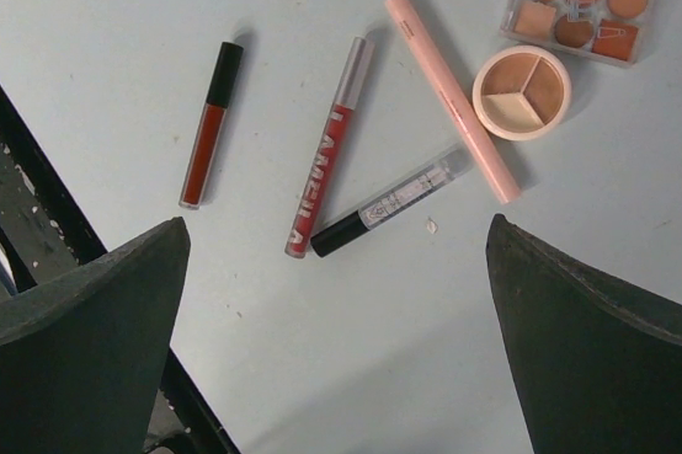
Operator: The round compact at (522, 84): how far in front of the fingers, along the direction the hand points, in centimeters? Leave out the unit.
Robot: 12.8
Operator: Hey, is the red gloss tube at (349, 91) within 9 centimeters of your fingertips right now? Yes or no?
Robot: No
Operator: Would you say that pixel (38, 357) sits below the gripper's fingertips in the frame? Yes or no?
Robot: Yes
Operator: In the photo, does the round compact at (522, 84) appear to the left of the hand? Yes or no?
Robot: No
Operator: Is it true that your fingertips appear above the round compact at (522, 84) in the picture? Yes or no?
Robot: No
